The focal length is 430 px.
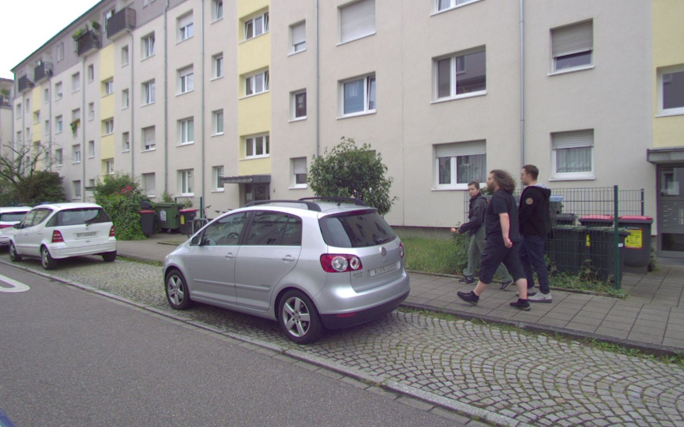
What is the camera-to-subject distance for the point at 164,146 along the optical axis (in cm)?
2431

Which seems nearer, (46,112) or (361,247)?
(361,247)

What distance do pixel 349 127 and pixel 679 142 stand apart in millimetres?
9544

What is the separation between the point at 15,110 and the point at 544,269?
5395 centimetres

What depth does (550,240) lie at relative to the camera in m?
5.89

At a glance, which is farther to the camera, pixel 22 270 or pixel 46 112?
pixel 46 112

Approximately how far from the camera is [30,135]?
133 ft

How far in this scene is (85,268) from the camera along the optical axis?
1078cm

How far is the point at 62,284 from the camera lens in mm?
8721

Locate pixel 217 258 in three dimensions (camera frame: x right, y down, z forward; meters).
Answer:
(-1.64, 0.57, 5.69)

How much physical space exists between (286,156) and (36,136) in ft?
112

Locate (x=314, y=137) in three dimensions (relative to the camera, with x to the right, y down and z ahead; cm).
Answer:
(-108, -292, 1691)

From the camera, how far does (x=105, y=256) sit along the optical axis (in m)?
11.7

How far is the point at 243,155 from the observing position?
20.2m

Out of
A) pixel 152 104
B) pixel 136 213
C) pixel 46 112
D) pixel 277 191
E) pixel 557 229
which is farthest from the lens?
pixel 46 112

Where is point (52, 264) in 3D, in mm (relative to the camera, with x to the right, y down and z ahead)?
(-7053, 1199, 10403)

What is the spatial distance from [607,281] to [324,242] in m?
4.53

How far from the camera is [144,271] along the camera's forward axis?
9.97m

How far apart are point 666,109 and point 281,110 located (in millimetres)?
12990

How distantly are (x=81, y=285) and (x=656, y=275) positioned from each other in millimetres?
10955

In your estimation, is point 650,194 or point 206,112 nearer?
point 650,194

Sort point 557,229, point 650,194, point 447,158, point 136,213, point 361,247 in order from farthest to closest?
point 136,213, point 447,158, point 650,194, point 557,229, point 361,247

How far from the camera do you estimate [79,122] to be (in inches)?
1283
